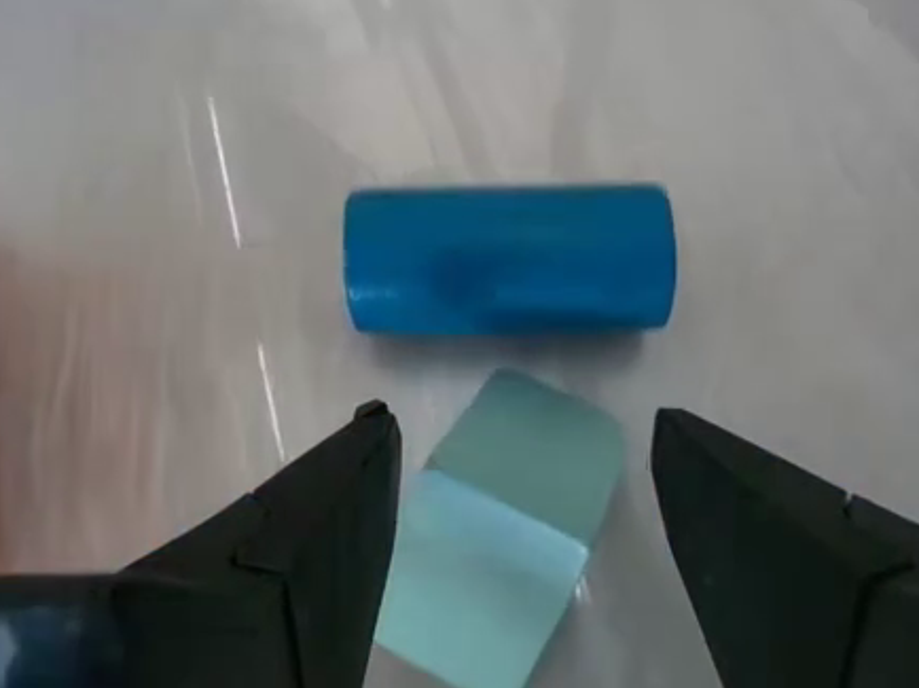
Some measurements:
offset from gripper axis to the blue cylinder block seen at (507, 263) ... left 0.003 meters, then up 0.020 meters
the pale teal block seen at (494, 511) z distance from camera ... 0.113 meters
jaw alignment to the pale teal block seen at (494, 511) ... left 0.006 meters, then down 0.014 meters
fingertip plane to the blue cylinder block seen at (507, 263) ... 0.031 meters
